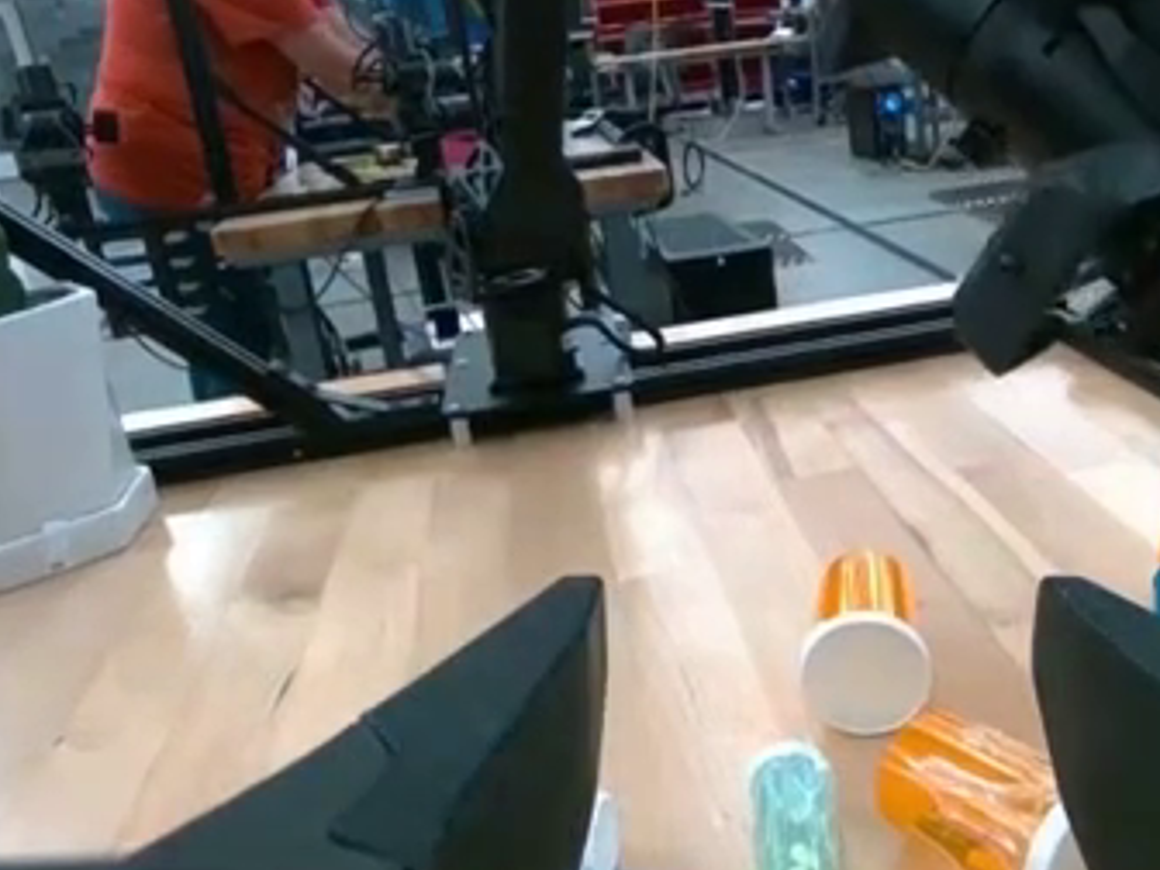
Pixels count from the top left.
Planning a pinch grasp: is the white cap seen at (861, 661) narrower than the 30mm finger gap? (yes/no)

No.

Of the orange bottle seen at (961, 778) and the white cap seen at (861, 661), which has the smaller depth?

orange bottle

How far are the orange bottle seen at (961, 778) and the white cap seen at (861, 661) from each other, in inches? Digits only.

3.0

